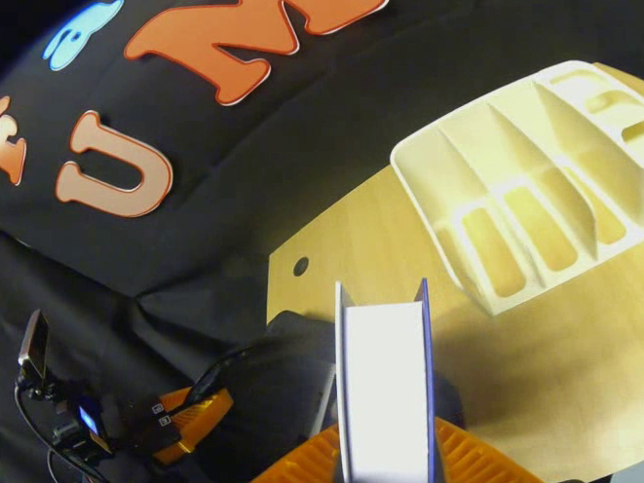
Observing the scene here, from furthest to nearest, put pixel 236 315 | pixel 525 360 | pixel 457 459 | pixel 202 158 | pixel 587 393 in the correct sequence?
pixel 236 315 → pixel 202 158 → pixel 525 360 → pixel 587 393 → pixel 457 459

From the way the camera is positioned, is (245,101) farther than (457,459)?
Yes

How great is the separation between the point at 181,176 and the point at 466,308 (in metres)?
0.616

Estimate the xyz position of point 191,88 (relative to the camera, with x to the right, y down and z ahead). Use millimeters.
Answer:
(-238, -311, 453)

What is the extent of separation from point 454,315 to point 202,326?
2.961 ft

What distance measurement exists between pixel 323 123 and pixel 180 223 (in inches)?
17.37

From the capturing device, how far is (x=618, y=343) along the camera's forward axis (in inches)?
7.97

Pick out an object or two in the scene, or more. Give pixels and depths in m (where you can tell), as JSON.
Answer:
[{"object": "schoolbag", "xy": [279, 391]}, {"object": "book", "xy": [386, 440], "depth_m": 0.093}, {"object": "bookshelf", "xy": [551, 197], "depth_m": 0.356}]

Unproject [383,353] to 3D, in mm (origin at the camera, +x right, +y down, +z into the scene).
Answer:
(23, 50, 114)

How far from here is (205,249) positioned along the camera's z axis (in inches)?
33.43

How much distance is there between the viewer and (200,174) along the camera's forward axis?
0.628m

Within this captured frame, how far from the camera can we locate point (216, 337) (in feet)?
3.429

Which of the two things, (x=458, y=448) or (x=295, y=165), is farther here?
(x=295, y=165)

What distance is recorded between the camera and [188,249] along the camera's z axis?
32.72 inches

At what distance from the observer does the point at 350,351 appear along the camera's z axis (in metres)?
0.118

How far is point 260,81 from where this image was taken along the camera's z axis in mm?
466

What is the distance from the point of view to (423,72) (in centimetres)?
46.7

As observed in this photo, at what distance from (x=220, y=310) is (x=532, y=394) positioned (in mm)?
976
